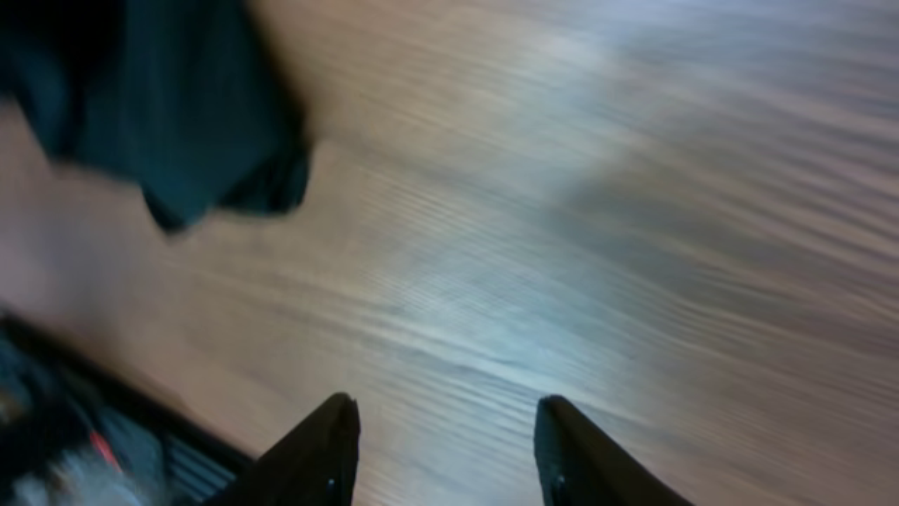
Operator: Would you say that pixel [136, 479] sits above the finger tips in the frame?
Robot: No.
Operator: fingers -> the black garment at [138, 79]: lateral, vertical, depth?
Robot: 19.2 centimeters to the left / 5.2 centimeters up / 22.6 centimeters forward.
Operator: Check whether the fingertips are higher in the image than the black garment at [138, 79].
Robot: No.
